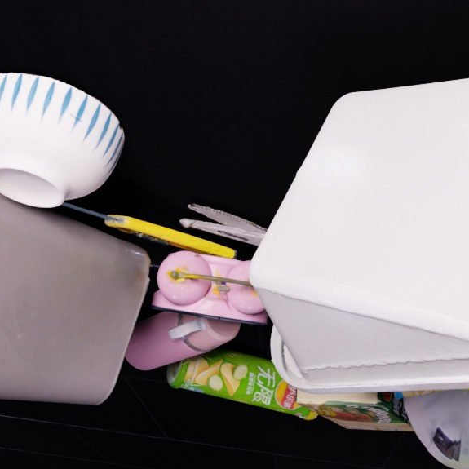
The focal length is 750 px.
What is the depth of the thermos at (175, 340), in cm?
91.5
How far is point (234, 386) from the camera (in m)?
1.020
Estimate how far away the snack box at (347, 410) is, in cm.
103.0
